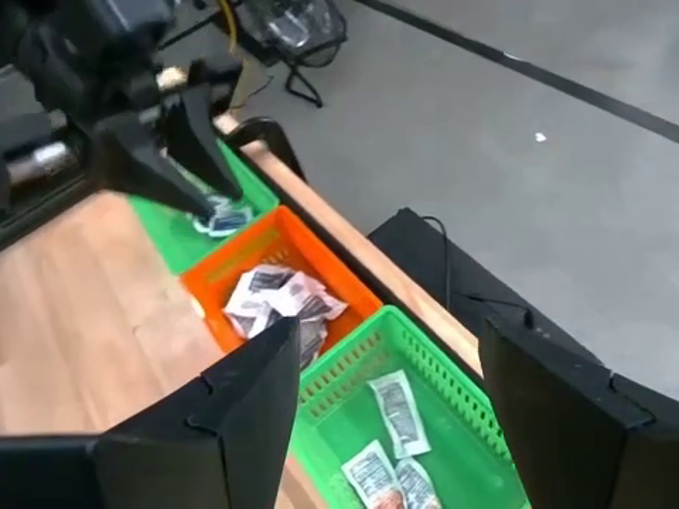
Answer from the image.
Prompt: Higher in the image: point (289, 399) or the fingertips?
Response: the fingertips

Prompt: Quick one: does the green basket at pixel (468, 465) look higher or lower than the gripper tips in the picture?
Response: lower

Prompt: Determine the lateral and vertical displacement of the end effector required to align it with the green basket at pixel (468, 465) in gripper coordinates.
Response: right: 2.6 in and down: 7.3 in

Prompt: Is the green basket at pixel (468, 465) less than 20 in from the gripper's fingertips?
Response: yes

